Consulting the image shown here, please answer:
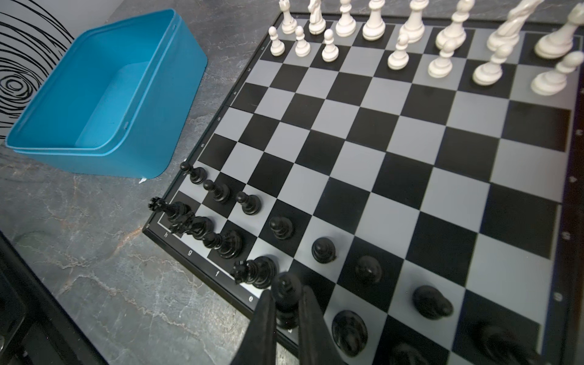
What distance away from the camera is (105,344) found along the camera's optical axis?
0.577 feet

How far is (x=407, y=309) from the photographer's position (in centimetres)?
11.7

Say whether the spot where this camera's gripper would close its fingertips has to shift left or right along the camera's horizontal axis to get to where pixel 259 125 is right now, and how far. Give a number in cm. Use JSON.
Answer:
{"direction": "left", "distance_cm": 2.4}

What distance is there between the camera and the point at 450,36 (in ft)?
0.538

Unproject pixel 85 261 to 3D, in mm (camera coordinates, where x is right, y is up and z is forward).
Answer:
(-210, -79, 214)

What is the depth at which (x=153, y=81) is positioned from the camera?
20.9 cm

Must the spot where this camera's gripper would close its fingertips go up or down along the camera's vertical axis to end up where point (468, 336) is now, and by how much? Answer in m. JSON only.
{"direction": "down", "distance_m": 0.026}

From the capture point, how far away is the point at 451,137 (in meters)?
0.145

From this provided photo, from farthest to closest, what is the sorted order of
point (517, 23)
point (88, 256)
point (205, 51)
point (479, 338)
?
1. point (205, 51)
2. point (88, 256)
3. point (517, 23)
4. point (479, 338)

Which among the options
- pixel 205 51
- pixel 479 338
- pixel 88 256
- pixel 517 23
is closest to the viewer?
pixel 479 338

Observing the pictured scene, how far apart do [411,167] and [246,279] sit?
0.130m

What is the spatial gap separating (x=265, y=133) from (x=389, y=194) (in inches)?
4.54

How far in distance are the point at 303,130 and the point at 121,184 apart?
22.3cm

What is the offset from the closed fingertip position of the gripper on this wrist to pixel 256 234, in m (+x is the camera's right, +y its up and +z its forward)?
(-0.022, 0.012, 0.063)

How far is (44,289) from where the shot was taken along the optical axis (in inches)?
8.46

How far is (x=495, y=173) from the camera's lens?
130 mm

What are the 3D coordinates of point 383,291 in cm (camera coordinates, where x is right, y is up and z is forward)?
(5.9, -6.2, 12.3)

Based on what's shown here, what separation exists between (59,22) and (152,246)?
21.85 inches

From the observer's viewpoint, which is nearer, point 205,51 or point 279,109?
point 279,109

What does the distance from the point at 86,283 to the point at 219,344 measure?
0.160m

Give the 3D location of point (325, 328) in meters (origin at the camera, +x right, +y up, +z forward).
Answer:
(0.013, -0.046, 0.067)

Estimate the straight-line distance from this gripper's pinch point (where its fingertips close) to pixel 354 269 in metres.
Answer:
0.059

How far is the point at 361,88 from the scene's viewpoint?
0.590ft

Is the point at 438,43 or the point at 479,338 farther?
the point at 438,43

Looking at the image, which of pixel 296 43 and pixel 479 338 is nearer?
pixel 479 338

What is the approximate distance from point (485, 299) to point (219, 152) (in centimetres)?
21.2

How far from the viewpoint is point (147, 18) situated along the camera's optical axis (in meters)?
0.258
